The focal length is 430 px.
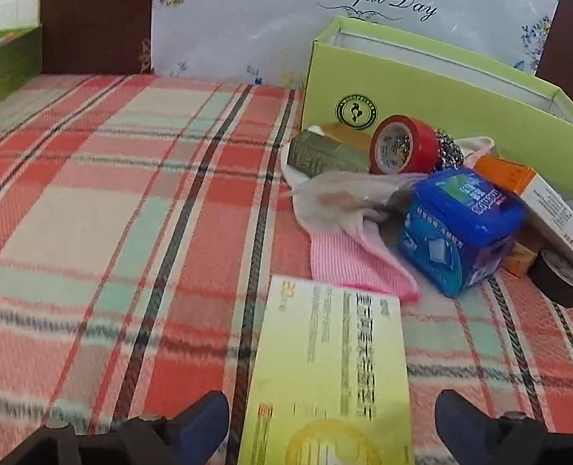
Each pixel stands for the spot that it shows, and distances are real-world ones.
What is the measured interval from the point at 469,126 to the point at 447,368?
0.748 ft

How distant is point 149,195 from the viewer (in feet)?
0.947

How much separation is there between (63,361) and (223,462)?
91mm

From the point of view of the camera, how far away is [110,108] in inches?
15.71

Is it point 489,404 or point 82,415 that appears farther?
point 489,404

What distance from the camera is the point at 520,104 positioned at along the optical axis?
314mm

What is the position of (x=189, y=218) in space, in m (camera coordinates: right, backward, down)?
(-0.063, -0.275, -0.010)

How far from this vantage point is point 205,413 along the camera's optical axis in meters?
0.118

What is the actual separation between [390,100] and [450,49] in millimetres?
172

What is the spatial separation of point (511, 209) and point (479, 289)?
58 millimetres

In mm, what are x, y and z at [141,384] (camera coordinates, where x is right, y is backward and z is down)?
(-66, -175, 65)

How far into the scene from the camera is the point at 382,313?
0.201 m

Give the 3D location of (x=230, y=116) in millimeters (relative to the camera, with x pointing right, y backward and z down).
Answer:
(-55, -401, -112)

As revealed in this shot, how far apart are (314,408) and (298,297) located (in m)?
0.061

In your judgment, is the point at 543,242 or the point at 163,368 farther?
the point at 543,242

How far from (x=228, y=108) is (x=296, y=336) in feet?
0.976

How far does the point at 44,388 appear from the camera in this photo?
0.537 feet

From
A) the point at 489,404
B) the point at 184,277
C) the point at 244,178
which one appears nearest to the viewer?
the point at 489,404

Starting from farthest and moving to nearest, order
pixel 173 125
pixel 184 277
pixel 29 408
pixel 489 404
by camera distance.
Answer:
pixel 173 125
pixel 184 277
pixel 489 404
pixel 29 408

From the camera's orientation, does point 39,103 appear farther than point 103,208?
Yes

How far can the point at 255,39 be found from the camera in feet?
1.578

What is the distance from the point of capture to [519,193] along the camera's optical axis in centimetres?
22.5

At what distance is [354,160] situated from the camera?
293mm
